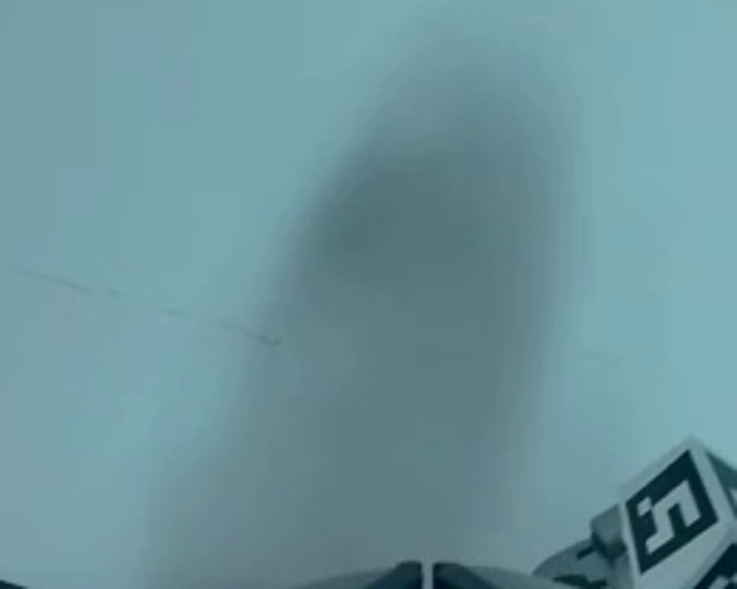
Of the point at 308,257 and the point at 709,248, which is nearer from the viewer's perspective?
the point at 308,257

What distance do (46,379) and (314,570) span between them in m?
0.302

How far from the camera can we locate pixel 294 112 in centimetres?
38.4

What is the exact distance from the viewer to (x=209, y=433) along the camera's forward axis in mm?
357

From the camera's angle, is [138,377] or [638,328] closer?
[138,377]

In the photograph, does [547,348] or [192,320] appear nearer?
[192,320]

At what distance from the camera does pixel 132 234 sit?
1.154 feet

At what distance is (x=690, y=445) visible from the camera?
18.0 cm

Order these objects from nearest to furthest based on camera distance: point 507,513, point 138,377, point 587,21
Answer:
point 138,377 → point 507,513 → point 587,21

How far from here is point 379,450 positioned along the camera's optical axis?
1.260ft

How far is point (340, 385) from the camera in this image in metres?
0.380

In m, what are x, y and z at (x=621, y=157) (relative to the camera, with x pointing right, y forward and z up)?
(0.297, 0.457, 0.172)

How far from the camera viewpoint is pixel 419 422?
0.393 m

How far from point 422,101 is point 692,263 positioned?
1.334 ft

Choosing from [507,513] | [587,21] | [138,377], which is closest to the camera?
[138,377]

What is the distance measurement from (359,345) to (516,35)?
383 mm

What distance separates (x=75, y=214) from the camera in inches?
13.46

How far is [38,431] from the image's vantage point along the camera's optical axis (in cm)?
32.5

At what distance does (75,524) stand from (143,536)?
0.066 m

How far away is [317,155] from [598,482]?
1.555 ft

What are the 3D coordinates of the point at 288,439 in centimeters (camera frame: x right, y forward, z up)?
(-7.3, 36.9, -12.8)

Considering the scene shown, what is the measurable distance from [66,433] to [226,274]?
0.659ft

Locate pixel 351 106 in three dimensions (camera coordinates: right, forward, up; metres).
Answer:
(-0.018, 0.395, 0.176)
